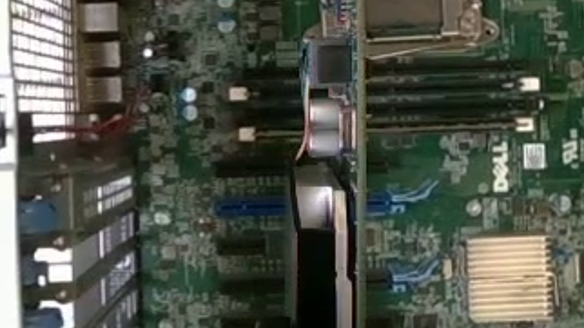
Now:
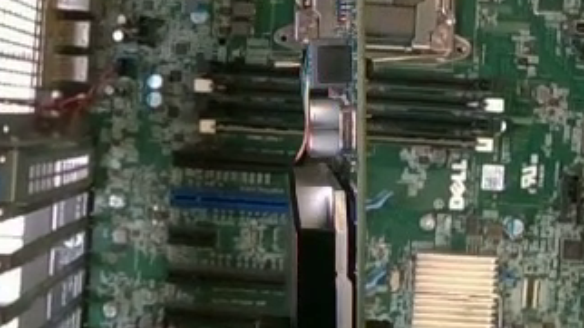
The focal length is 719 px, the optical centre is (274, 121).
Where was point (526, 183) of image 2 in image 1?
[568, 159]
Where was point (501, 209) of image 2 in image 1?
[545, 187]
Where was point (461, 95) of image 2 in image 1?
[495, 77]
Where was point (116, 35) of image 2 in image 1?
[146, 52]
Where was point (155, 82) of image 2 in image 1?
[189, 95]
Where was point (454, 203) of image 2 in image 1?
[498, 186]
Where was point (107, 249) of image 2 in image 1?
[157, 266]
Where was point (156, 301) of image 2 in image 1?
[211, 314]
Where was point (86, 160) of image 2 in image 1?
[129, 180]
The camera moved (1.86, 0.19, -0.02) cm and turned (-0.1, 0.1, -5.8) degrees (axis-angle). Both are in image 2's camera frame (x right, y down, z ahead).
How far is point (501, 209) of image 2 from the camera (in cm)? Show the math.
Same point in image 1: (545, 187)
Lens distortion: small
Corrected for the turn = (545, 187) rotated by (0.1, -0.1, 5.8) degrees = (536, 213)
Shift in x = 536 - 501 = 35 px
Pixels from centre = 536 - 274 = 262 px
Depth = (focal length · move right - pixels from centre · move ahead) / shift = (719 · 1.86 - 262 · (-0.02)) / 35 = (1337.34 - (-5.24)) / 35 = 1342.58 / 35 = 38.4 cm
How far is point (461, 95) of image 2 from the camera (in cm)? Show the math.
Same point in image 1: (495, 77)
Lens distortion: small
Corrected for the turn = (495, 77) rotated by (0.1, -0.1, 5.8) degrees = (497, 98)
Shift in x = 497 - 461 = 36 px
Pixels from centre = 497 - 274 = 223 px
Depth = (focal length · move right - pixels from centre · move ahead) / shift = (719 · 1.86 - 223 · (-0.02)) / 36 = (1337.34 - (-4.46)) / 36 = 1341.8 / 36 = 37.3 cm
